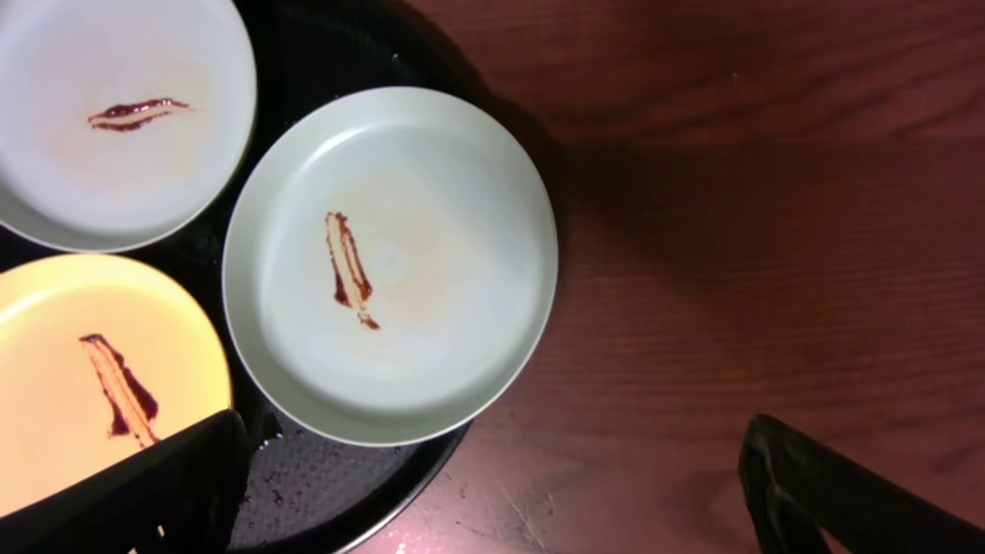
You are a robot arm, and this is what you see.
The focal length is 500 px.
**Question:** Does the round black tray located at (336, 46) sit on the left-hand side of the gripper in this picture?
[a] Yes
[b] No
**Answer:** [a] Yes

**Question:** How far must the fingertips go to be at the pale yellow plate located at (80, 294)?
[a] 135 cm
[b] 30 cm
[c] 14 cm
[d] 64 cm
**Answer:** [b] 30 cm

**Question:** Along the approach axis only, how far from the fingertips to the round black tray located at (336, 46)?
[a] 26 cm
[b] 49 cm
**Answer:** [a] 26 cm

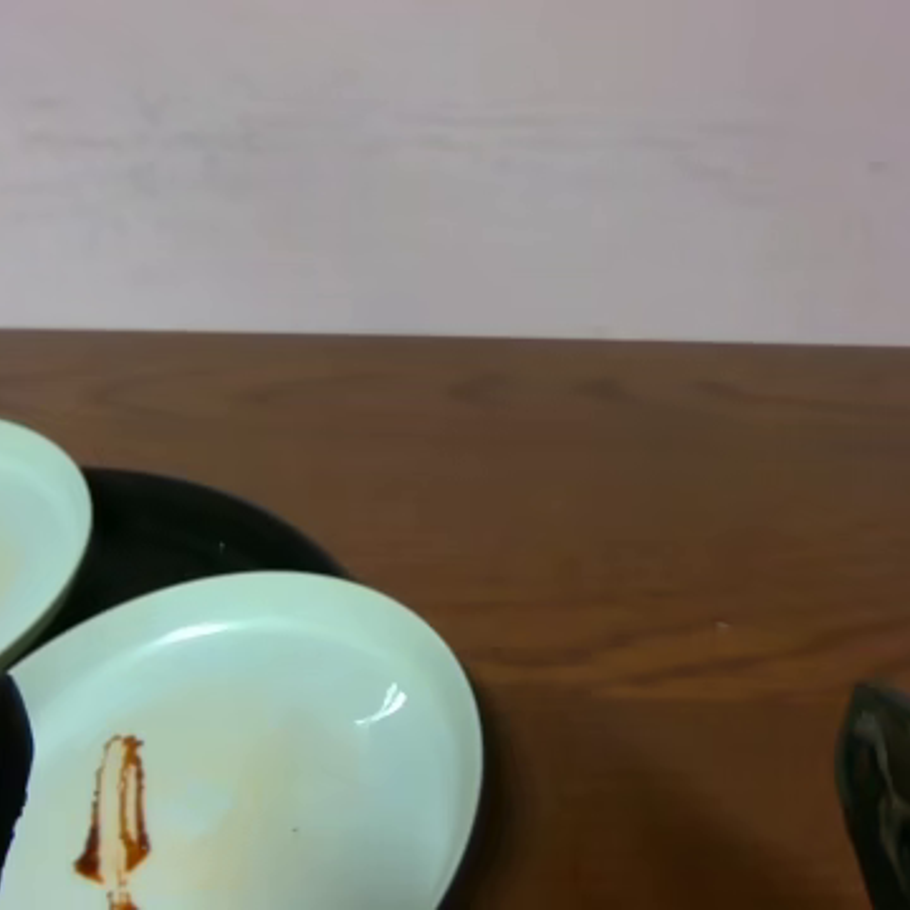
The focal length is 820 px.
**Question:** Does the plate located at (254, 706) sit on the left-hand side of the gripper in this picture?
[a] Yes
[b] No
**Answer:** [a] Yes

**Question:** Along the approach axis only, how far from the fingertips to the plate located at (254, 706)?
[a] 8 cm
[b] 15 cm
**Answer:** [b] 15 cm

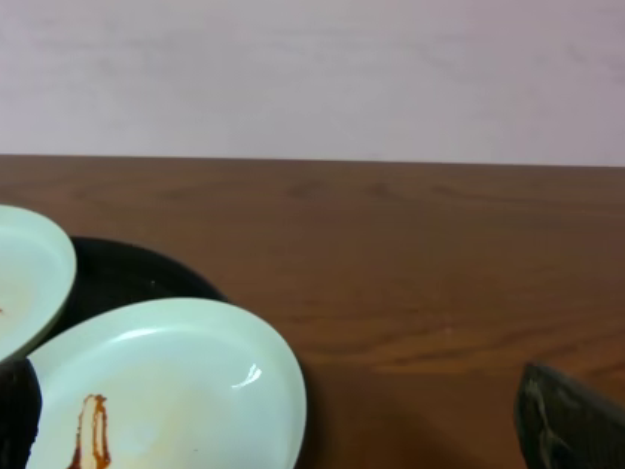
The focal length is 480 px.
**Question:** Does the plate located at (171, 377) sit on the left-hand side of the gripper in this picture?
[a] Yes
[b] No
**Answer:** [a] Yes

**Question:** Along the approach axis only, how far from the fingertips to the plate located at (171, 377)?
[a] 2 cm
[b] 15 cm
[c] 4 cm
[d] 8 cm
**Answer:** [b] 15 cm

